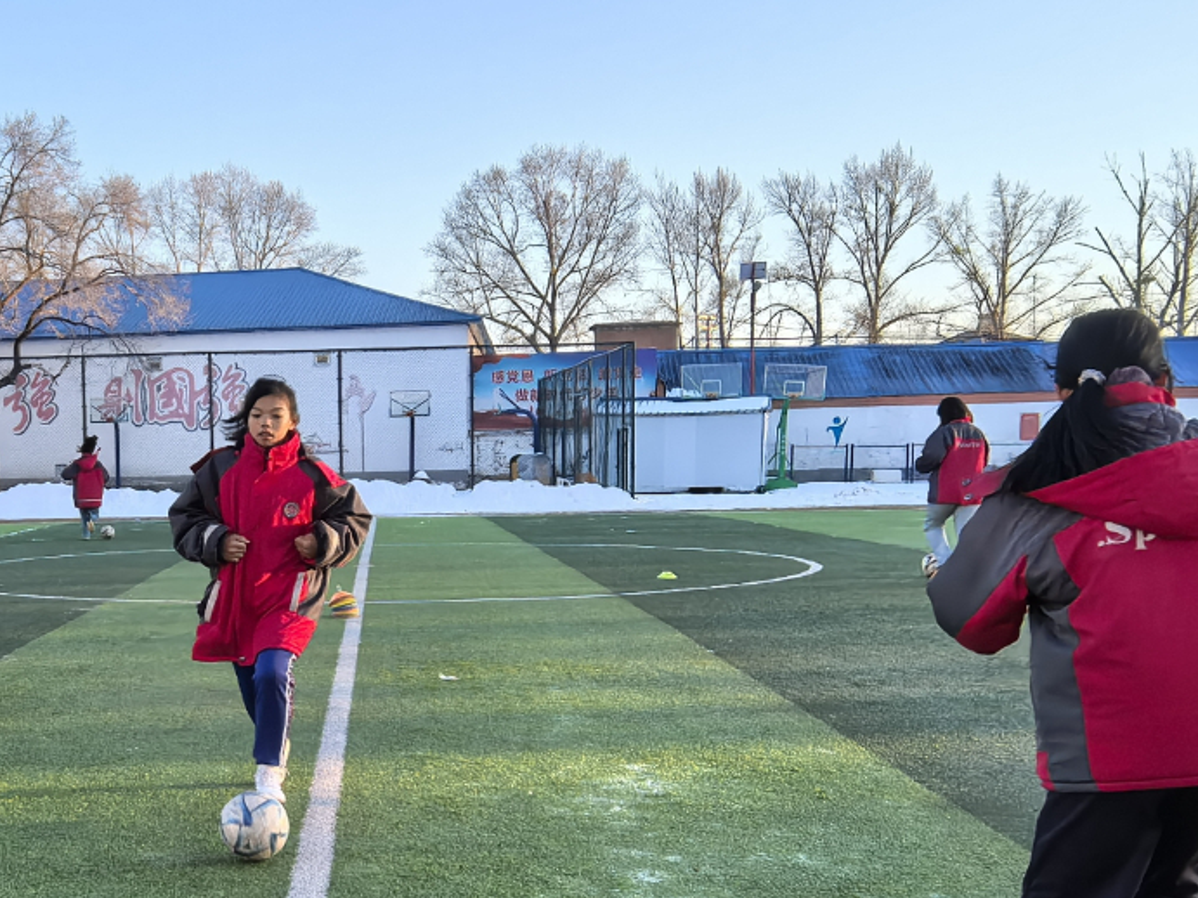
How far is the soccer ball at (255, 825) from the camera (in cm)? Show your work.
Opposite edges: (254, 791), (254, 860)
Physical size ≈ 25.5 cm
Size in pixels = 860 - 791 = 69 px
Focal length ≈ 1210 px
Depth = focal length · physical size / size in pixels = 1210 · 25.5 / 69 = 447.2 cm
